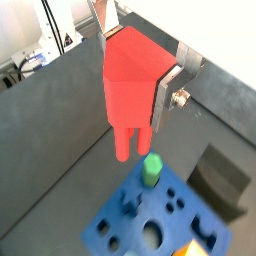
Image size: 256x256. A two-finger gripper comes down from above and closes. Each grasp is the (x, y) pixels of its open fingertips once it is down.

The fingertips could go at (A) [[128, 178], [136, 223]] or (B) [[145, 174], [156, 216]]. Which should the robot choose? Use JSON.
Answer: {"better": "A", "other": "misses"}

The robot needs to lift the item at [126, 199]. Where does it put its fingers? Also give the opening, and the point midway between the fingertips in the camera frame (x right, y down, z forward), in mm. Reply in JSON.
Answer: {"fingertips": [[116, 197], [145, 203]], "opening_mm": 63, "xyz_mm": [13, 115, 336]}

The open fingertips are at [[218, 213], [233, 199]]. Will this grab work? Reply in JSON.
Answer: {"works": true}

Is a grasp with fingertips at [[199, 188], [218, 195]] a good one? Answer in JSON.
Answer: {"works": false, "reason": "finger_hits_object"}

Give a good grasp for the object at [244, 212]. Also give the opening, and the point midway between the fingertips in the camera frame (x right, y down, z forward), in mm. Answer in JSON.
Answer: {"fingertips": [[205, 204], [216, 186]], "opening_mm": 53, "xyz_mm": [212, 123, 384]}

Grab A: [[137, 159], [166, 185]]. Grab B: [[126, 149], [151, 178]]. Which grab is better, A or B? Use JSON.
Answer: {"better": "A", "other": "finger_hits_object"}

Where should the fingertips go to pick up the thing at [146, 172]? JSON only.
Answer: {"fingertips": [[138, 165], [163, 177]]}

